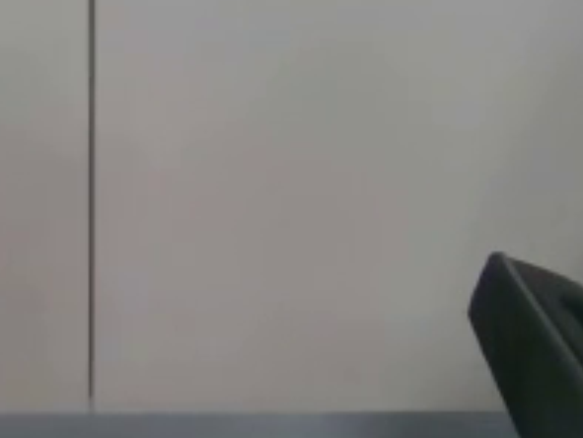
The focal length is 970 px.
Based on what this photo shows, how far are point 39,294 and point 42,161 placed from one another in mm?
113

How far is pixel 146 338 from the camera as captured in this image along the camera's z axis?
0.704 meters

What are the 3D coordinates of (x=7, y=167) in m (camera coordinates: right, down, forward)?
(-0.175, -0.034, 0.585)

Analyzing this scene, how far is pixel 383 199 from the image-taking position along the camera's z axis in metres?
0.665

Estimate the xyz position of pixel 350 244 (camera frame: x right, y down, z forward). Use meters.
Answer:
(0.036, 0.018, 0.685)

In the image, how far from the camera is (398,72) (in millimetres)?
605

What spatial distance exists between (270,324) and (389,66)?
213 millimetres

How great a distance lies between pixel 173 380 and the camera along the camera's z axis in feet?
2.429

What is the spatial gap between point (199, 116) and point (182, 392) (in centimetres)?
25.2

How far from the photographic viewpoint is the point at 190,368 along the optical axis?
0.734m

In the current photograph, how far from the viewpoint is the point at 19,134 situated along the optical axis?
0.574 meters

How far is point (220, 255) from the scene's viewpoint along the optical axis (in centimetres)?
66.7

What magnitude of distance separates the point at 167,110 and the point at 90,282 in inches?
5.70

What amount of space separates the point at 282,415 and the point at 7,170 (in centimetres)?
39.2

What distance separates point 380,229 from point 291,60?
0.489 ft

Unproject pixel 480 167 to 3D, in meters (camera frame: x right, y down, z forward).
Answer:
(0.113, -0.031, 0.664)

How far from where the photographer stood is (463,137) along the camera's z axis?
25.40 inches

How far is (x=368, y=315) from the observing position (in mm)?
731
